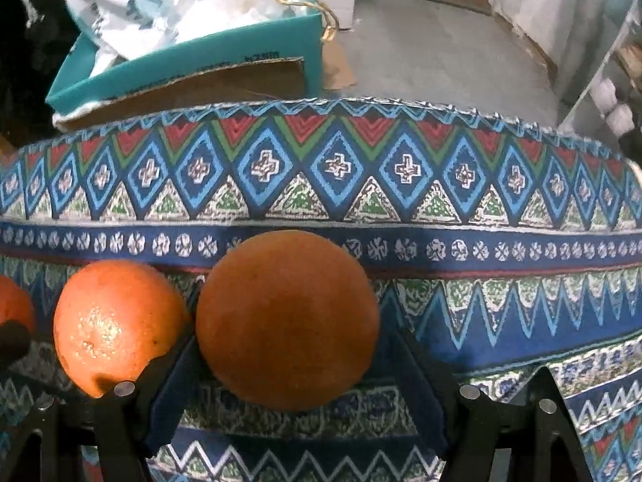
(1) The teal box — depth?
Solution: Depth: 25.8 cm.
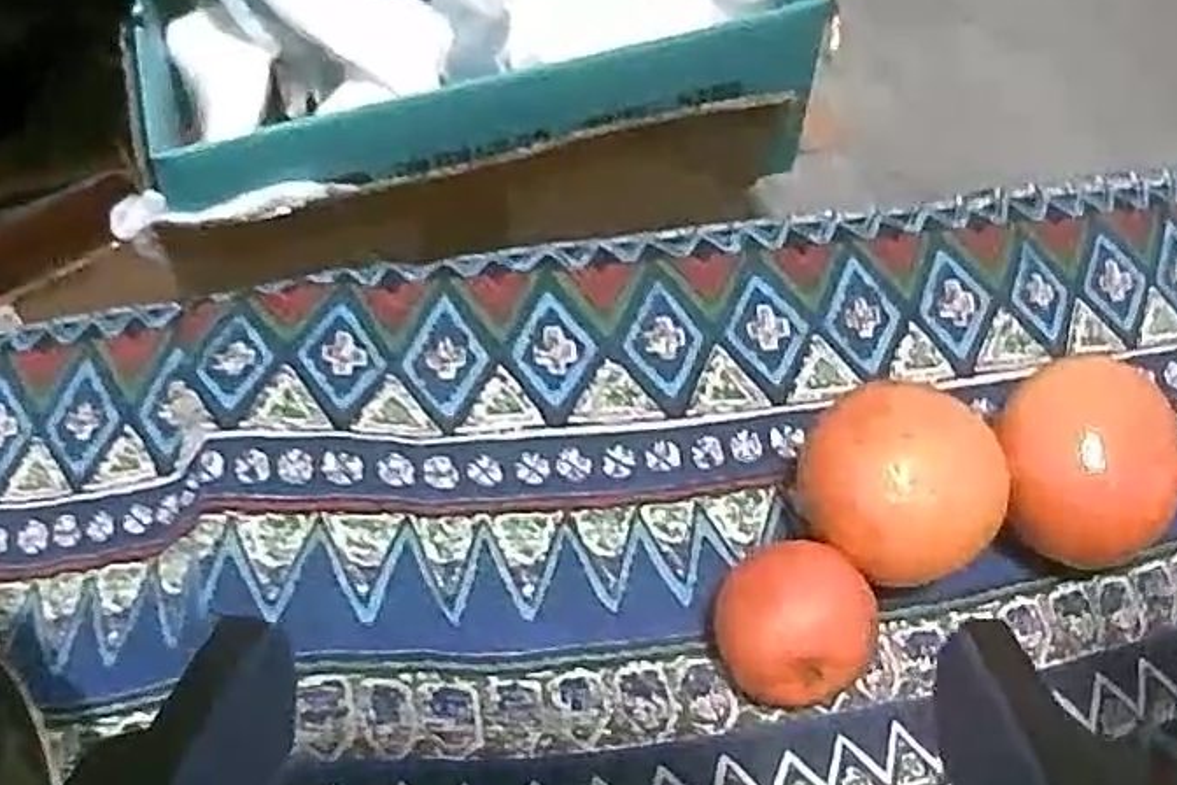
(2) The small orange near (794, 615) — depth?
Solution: Depth: 27.6 cm.
